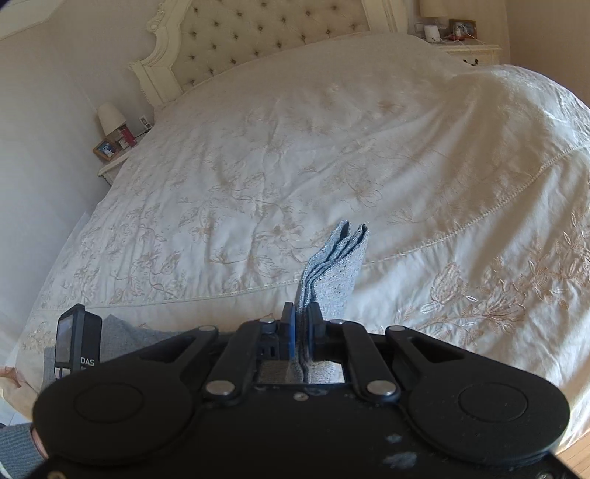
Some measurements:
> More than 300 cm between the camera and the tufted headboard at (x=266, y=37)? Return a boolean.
False
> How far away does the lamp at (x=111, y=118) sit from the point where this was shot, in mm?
It's 1639 mm away.
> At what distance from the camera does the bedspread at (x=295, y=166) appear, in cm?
Around 63.5 cm.
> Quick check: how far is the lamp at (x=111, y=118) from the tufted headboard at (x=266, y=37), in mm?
Roughly 1342 mm in a straight line.
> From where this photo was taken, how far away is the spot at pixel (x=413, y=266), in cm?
It's 36.3 cm away.
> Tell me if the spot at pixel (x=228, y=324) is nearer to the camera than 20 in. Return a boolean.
True
